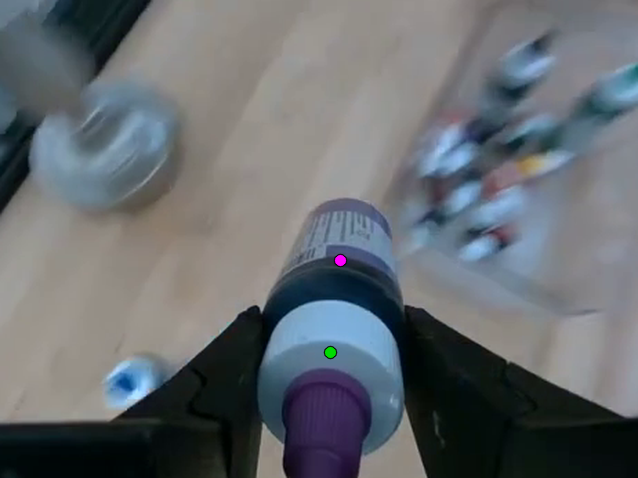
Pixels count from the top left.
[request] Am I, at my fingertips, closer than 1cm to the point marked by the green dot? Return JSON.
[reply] {"result": false}
